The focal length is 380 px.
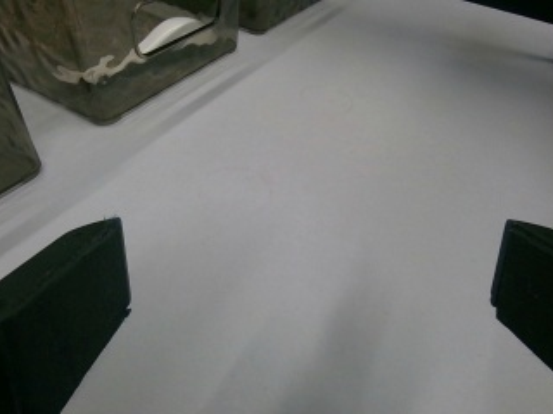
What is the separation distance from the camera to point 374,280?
177mm

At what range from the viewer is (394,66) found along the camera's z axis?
13.15 inches

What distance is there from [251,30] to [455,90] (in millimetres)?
188

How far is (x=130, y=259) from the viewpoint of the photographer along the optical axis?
0.554 ft

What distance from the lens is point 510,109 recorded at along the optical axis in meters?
0.306

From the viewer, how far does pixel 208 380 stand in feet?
0.453

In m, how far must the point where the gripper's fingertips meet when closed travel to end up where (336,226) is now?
0.087

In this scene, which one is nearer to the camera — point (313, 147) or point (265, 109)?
point (313, 147)

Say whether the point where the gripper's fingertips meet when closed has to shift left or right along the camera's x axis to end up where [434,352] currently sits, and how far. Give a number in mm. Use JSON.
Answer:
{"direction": "right", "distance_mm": 56}

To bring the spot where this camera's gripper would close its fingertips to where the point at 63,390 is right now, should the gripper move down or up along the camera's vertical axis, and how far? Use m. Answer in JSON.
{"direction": "down", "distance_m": 0.027}

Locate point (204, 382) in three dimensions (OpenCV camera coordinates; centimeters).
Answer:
(-2.6, 6.5, 13.7)

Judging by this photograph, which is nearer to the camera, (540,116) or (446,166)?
(446,166)

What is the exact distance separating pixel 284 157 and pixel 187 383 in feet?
0.453

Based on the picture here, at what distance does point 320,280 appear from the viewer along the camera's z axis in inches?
6.82

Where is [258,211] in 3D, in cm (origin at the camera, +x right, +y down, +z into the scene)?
(-1.0, 0.2, 19.8)

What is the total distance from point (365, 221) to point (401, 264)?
3.0 cm

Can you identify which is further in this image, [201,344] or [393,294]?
[393,294]

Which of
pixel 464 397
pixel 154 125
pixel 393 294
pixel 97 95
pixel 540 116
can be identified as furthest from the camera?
pixel 540 116

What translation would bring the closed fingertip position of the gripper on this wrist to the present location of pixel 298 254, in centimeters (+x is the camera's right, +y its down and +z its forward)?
(0.0, 1.7, 6.9)

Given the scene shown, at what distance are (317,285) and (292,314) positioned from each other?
0.062ft

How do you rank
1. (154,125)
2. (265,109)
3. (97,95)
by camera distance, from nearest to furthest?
1. (97,95)
2. (154,125)
3. (265,109)

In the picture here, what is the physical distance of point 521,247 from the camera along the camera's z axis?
74mm

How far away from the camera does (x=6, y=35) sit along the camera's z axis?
215 millimetres

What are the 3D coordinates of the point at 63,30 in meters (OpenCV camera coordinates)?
(-0.109, -0.090, 0.188)

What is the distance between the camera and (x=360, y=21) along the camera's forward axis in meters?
0.396

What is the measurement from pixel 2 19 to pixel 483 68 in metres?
0.381

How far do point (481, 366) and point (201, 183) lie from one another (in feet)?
0.517
